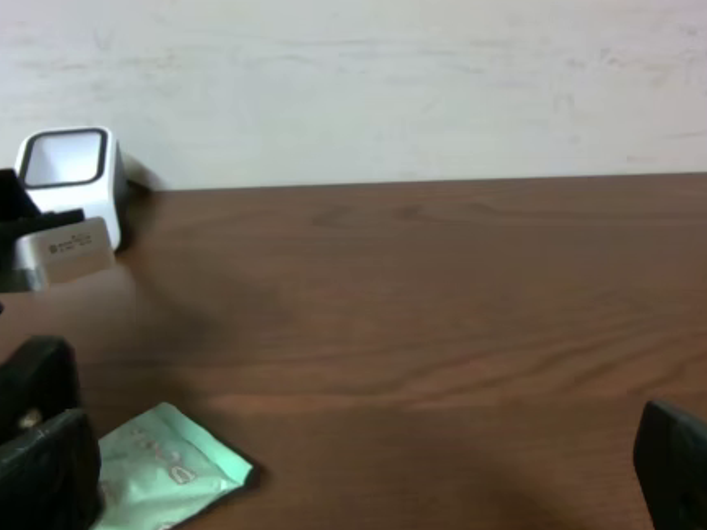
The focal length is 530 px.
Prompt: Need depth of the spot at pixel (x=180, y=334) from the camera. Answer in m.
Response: It's roughly 0.382 m from the lens.

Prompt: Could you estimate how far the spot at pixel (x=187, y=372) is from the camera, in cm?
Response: It's about 34.7 cm away.

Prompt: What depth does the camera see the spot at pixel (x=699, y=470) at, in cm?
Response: Close to 7.8 cm.

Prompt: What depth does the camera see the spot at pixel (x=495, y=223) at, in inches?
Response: Maybe 20.4 in.

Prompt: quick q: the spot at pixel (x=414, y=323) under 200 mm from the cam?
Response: no

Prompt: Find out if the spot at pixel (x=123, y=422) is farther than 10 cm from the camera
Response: yes

